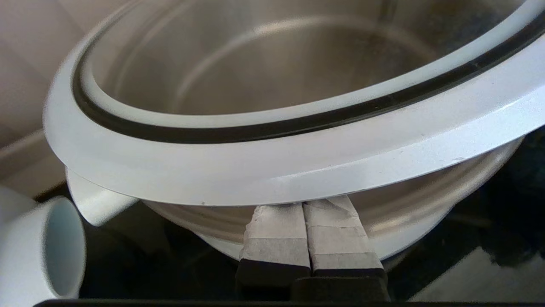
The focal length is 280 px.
Which sits closer to the camera, the spot at (314,243) or the spot at (398,279), in this frame?
=> The spot at (314,243)
At what distance from the camera does the spot at (73,240) appear? Answer in centimetres.
=> About 21.1 cm
So how far away from us is the spot at (293,213) in this picture? Answer in centimetres.
=> About 8.8 cm
Find the depth of the spot at (252,277). Answer in centimetres.
=> About 7.1 cm
How far apart, point to point, are the spot at (39,157) and the spot at (252,277)? Answer in centimetres.
=> About 40.8 cm
